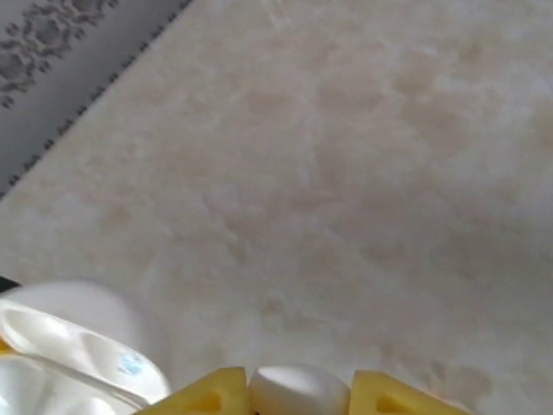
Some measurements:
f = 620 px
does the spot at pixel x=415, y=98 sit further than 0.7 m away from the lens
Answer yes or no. No
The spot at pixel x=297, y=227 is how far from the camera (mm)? 507 mm
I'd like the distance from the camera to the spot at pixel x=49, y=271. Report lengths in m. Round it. 0.58 m
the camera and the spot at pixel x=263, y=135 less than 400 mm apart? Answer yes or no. No
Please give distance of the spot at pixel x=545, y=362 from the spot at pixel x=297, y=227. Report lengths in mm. 212 mm
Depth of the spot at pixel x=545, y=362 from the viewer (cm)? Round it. 38 cm
